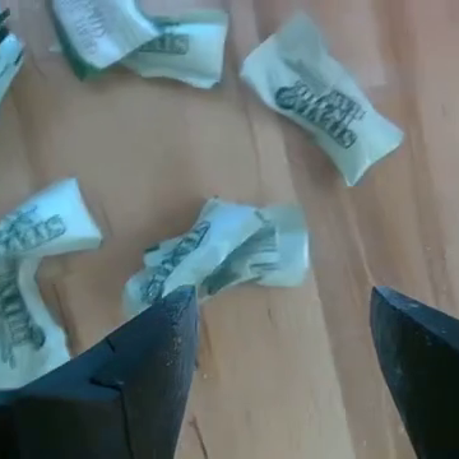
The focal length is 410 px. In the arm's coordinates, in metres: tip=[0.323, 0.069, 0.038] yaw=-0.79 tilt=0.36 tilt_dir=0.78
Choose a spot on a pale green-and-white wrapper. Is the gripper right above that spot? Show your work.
Pale green-and-white wrapper: pixel (301, 82)
Going straight down, the gripper lands at: (278, 281)
Error right in the picture ≈ 0.009 m
Error up in the picture ≈ 0.074 m
Picture right, in the arm's axes = (cos(yaw), sin(yaw)) = (cos(-0.79), sin(-0.79)) = (0.704, -0.710)
Picture up, in the arm's axes = (-sin(yaw), cos(yaw)) = (0.710, 0.704)
Move = error right · picture right + error up · picture up = 0.009 · (0.704, -0.710) + 0.074 · (0.710, 0.704) = (0.059, 0.046) m
Goal = tip + move = (0.323, 0.069) + (0.059, 0.046) = (0.382, 0.115) m
Length of the move = √(0.059² + 0.046²) = 0.075 m
Lined up (within 0.02 m)? 0.075 ≥ 0.02, so no
